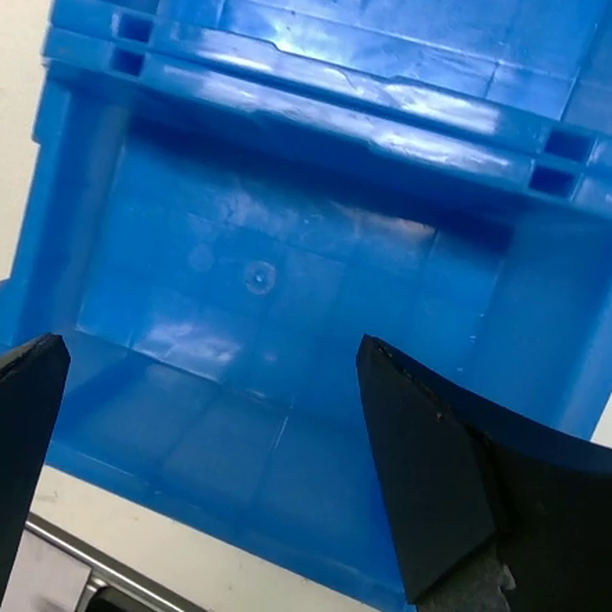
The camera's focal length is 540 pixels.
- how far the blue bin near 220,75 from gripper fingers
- 8.6 centimetres
